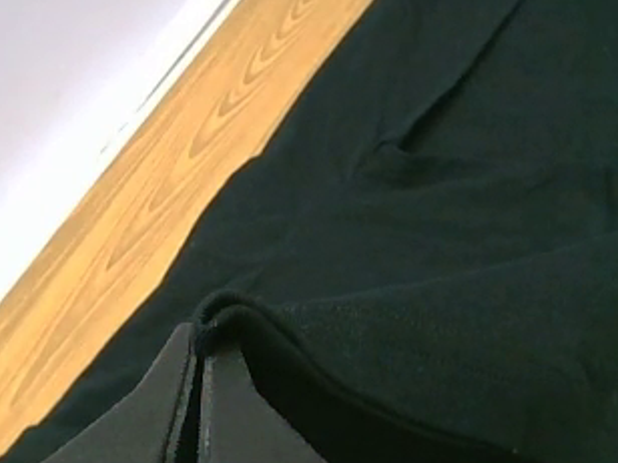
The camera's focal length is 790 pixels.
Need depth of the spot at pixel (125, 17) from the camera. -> ~22.4 inches
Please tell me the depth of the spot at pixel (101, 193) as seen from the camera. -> ~20.7 inches
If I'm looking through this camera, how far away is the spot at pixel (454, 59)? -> ~18.1 inches
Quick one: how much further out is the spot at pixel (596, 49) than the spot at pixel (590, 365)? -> ~5.1 inches
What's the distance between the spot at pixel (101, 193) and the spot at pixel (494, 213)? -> ~10.6 inches
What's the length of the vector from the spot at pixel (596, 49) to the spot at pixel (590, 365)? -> ~7.9 inches
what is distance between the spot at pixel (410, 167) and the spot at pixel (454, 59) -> ~3.3 inches
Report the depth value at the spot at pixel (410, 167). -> ~16.4 inches
